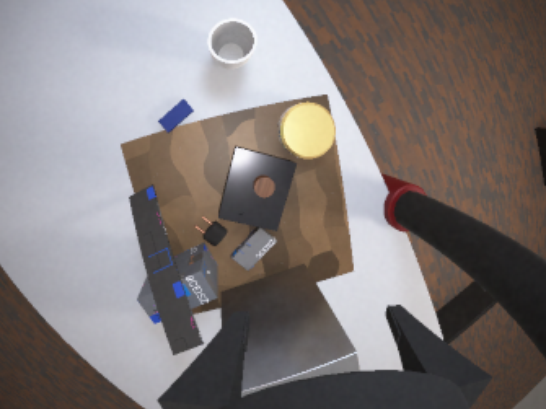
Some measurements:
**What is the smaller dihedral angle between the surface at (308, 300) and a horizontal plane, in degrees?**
90

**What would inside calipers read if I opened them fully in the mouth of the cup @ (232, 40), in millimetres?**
54

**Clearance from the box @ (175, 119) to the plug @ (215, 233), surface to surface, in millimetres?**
139

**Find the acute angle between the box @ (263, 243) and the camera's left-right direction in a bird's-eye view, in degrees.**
46

